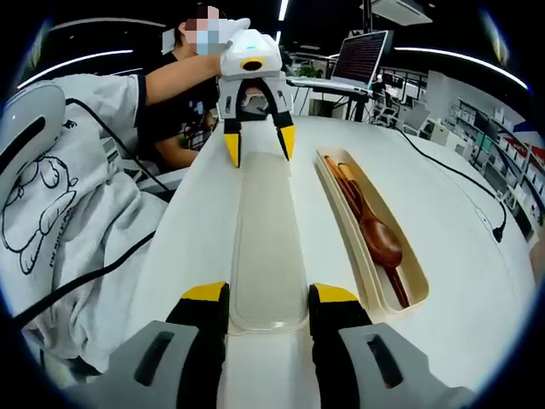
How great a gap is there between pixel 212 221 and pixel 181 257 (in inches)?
1.94

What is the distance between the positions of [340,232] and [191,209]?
0.160 m

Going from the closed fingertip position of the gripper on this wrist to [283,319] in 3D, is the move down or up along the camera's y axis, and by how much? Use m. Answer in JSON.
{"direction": "down", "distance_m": 0.021}

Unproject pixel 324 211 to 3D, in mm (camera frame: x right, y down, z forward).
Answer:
(59, 8, 188)

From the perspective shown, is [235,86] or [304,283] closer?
[304,283]

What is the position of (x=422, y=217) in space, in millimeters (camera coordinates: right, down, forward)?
(209, 18, 180)

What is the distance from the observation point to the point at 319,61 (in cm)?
389.3

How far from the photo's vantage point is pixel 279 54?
6.13 inches

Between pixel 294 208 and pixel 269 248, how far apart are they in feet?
0.178

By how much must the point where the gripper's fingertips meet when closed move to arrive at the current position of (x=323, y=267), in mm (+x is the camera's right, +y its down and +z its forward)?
(32, -3, 10)

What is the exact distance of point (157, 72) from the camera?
22.7cm

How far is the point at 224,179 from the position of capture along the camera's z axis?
231 millimetres

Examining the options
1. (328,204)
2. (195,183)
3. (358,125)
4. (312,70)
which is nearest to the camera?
(328,204)

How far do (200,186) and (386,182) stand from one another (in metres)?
0.273

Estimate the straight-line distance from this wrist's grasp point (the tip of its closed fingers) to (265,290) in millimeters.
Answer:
19

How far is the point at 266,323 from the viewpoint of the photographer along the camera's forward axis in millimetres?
98

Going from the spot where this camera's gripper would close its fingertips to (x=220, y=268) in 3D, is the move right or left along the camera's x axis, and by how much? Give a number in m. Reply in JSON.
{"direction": "left", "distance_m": 0.052}

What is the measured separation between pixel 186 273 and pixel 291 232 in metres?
0.097

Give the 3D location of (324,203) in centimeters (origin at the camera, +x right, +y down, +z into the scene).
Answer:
(6.1, -0.1, 19.8)

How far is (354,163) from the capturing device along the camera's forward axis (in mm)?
229

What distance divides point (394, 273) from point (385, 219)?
0.189 ft

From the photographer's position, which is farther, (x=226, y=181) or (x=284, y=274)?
(x=226, y=181)

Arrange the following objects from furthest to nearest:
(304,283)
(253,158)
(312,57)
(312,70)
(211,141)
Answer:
(312,57)
(312,70)
(211,141)
(253,158)
(304,283)

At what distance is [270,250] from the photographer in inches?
5.60

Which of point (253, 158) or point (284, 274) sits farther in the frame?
point (253, 158)

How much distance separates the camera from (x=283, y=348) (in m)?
0.089

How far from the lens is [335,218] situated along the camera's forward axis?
180 millimetres
